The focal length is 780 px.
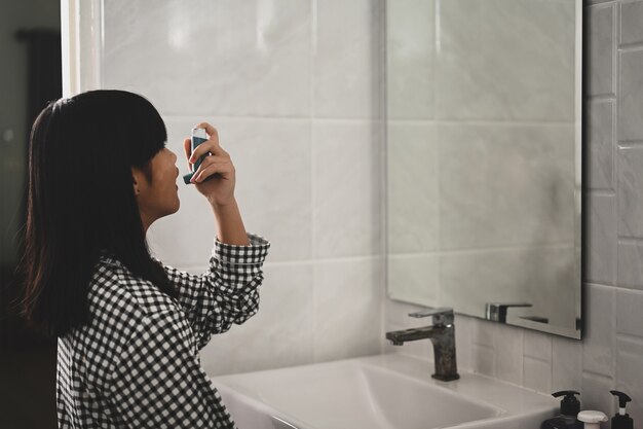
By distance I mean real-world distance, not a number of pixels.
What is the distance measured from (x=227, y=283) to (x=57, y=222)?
1.16ft

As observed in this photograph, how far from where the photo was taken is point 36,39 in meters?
1.57

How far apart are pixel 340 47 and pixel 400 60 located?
0.47 ft

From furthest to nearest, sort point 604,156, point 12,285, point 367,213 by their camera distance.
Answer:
point 367,213, point 12,285, point 604,156

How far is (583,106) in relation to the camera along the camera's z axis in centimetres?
136

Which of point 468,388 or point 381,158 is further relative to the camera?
point 381,158

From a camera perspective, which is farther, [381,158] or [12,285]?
[381,158]

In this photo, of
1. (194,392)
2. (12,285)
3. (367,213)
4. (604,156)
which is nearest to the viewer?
(194,392)

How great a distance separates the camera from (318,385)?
1.70 m

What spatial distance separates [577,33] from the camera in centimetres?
136

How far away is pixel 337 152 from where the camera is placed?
1.83 m

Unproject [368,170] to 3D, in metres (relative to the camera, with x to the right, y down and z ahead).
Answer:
(0.11, -0.11, 1.88)

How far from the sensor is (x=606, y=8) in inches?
51.9

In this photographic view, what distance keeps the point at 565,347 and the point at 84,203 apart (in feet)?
2.92

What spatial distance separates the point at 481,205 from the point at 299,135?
17.5 inches

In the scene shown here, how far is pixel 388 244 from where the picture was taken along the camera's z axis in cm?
188

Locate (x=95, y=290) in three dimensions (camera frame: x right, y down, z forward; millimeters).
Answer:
(-296, 99, 1016)

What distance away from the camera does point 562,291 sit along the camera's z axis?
1.41 metres

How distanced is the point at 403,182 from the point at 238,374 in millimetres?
584

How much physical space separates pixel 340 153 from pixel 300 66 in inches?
8.9

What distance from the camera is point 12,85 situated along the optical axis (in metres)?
1.56

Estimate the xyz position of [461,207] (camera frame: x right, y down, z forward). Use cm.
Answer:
(30, -2, 167)

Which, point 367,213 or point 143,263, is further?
point 367,213
